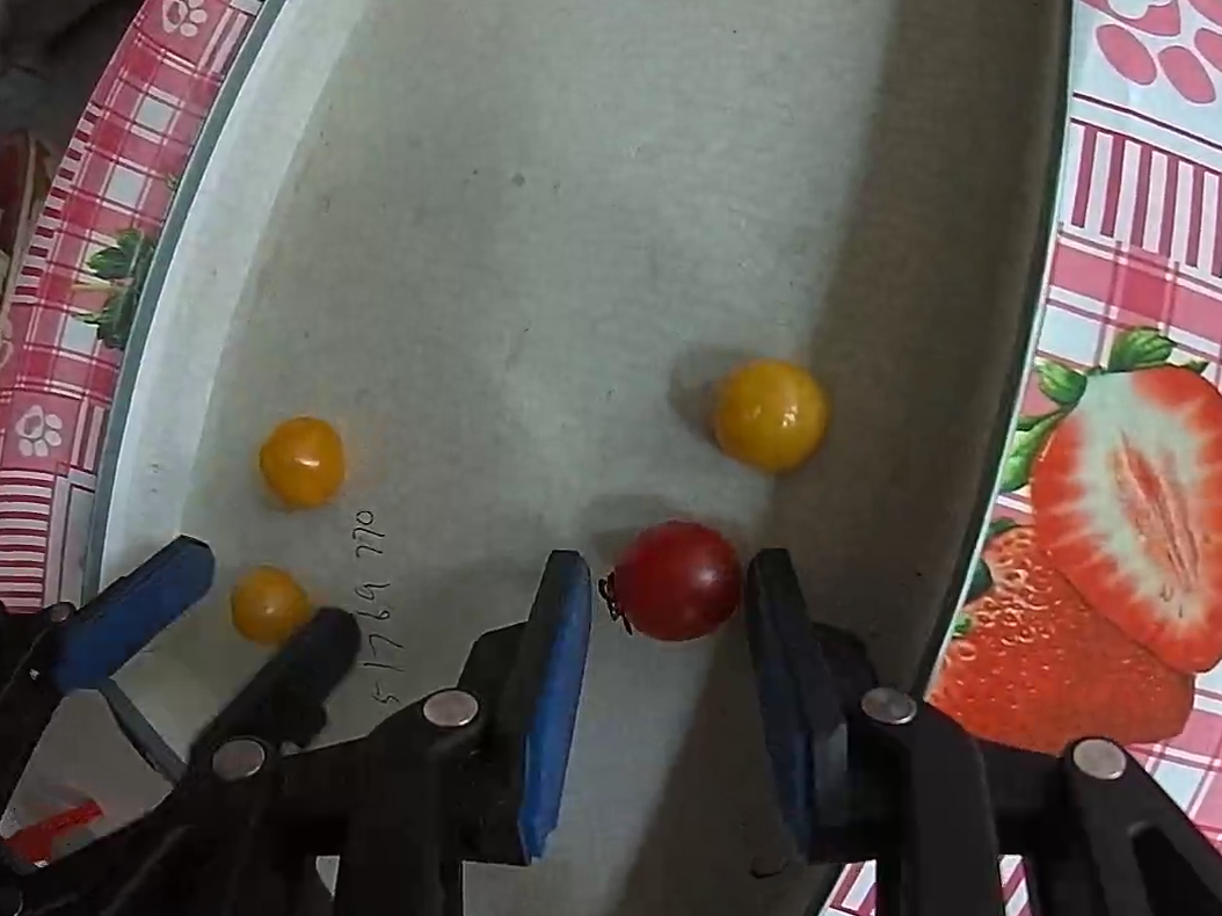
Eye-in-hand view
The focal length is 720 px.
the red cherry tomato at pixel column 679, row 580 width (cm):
2.2
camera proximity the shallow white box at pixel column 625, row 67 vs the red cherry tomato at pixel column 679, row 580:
red cherry tomato
